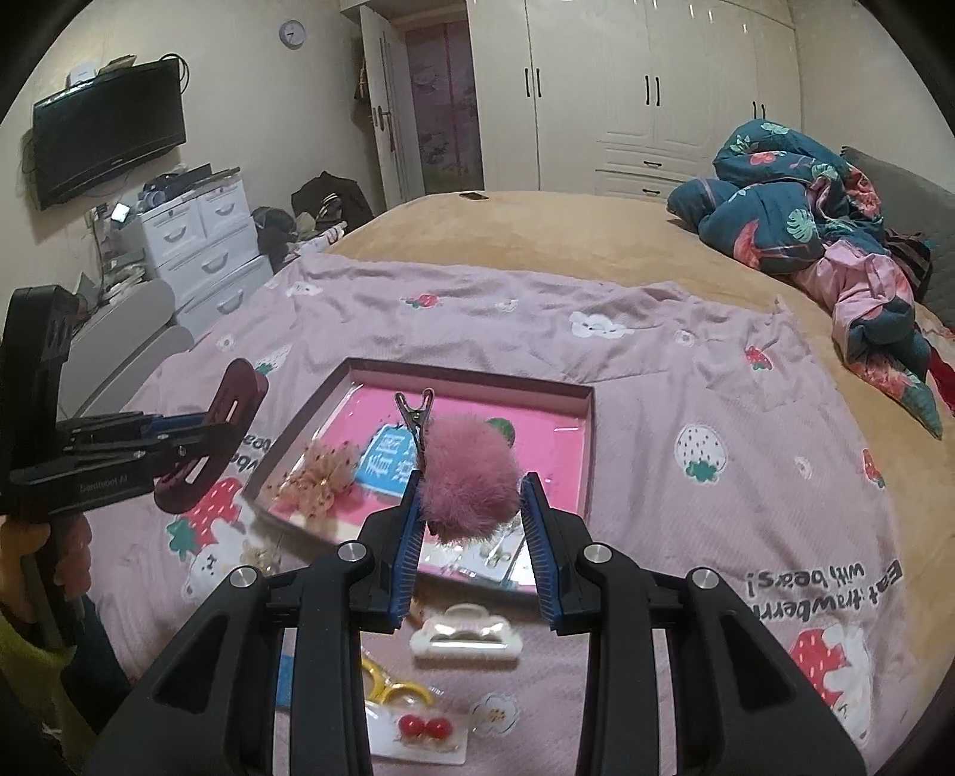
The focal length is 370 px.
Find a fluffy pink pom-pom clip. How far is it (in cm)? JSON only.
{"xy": [469, 486], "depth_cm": 11.1}
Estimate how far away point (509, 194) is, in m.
1.437
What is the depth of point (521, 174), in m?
2.226
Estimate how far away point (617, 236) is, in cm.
92.1
